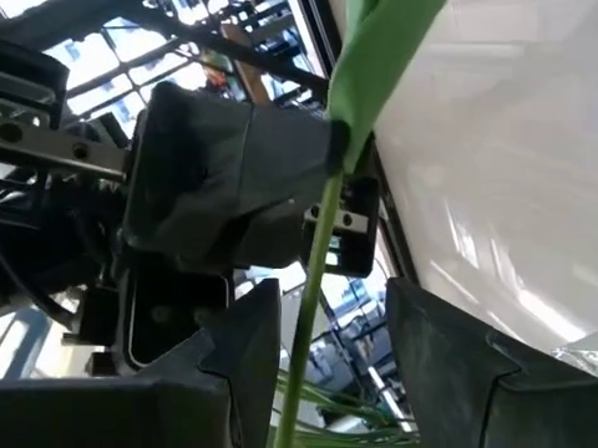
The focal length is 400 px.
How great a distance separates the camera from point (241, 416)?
0.065 metres

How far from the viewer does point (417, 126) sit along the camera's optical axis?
0.470 meters

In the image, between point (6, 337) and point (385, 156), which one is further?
point (6, 337)

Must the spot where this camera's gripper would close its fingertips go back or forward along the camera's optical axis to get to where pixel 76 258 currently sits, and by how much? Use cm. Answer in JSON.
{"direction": "forward", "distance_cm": 7.5}

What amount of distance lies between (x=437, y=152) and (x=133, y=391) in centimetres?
46.3

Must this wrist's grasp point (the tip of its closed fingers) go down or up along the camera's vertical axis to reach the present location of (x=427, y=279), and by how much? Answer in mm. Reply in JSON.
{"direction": "down", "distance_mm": 83}

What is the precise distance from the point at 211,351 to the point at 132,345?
3.99 inches

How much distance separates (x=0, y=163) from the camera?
0.413 ft

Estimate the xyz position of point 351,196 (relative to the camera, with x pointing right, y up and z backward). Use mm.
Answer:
(27, 14, -204)

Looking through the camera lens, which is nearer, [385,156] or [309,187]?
[309,187]

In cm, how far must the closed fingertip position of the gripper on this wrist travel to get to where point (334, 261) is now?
8.4

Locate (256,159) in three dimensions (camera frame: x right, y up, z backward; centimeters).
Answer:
(-1.2, 1.8, -11.4)

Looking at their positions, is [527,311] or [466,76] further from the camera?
[527,311]

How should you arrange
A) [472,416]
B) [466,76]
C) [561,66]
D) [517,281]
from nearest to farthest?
1. [472,416]
2. [561,66]
3. [466,76]
4. [517,281]

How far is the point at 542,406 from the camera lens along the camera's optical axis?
48mm

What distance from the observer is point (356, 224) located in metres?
0.198

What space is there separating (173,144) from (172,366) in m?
0.083

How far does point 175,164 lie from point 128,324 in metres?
0.068

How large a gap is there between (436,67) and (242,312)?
1.172 feet

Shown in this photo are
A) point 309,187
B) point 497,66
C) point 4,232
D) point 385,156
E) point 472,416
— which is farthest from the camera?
point 385,156

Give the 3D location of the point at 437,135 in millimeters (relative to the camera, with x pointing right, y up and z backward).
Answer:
(149, 96, -435)

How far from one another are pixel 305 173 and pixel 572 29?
8.47 inches

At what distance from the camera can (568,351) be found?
0.248 meters

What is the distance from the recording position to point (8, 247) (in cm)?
17.3

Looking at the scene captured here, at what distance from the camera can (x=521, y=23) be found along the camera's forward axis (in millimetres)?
255

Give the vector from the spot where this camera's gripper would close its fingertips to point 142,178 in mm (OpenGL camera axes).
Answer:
(-57, 34, -14)

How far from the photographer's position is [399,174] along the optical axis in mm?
613
